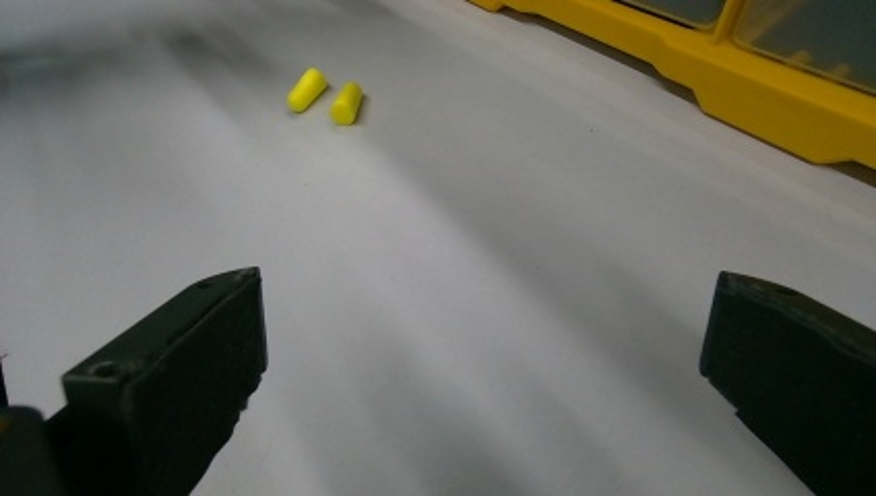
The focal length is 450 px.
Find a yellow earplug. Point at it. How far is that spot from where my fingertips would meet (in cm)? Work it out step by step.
Where the fingertips would meet: at (472, 274), depth ≈ 11.2 cm
Yellow earplug: at (310, 85), depth ≈ 23.5 cm
Ahead = object depth - fingertip depth = 23.5 - 11.2 = 12.3 cm
Right of the fingertips ≈ -7.5 cm
Down from the fingertips ≈ -9.2 cm
Straight-line distance = sqrt(ahead^2 + right^2 + down^2) = sqrt(12.3^2 + (-7.5)^2 + (-9.2)^2) = 17.1 cm
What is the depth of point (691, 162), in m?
0.184
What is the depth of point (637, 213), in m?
0.172
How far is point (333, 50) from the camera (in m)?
0.273
